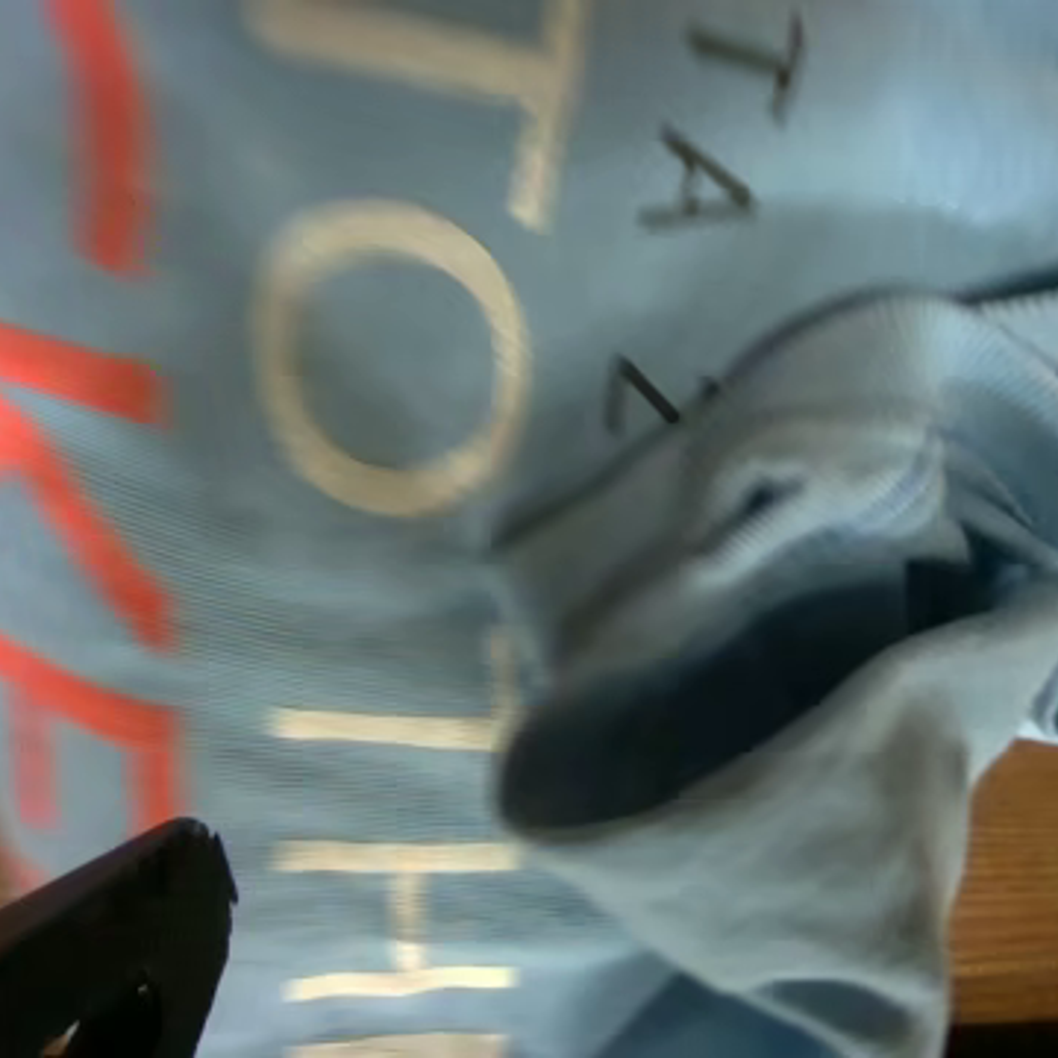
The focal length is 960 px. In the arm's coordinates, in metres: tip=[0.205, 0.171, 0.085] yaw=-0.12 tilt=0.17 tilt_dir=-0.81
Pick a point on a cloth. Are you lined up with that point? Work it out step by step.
Cloth: pixel (321, 204)
Going straight down, the gripper lands at: (607, 466)
Gap right in the picture ≈ -0.043 m
Gap up in the picture ≈ 0.045 m
Picture right, in the arm's axes = (cos(yaw), sin(yaw)) = (cos(-0.12), sin(-0.12)) = (0.993, -0.120)
Picture up, in the arm's axes = (-sin(yaw), cos(yaw)) = (0.120, 0.993)
Move = gap right × picture right + gap up × picture up = -0.043 × (0.993, -0.120) + 0.045 × (0.120, 0.993) = (-0.037, 0.050) m
Goal = tip + move = (0.205, 0.171) + (-0.037, 0.050) = (0.168, 0.221) m
Distance to move = √((-0.037)² + 0.050²) = 0.062 m
Lined up (within 0.02 m)? 0.062 ≥ 0.02, so no
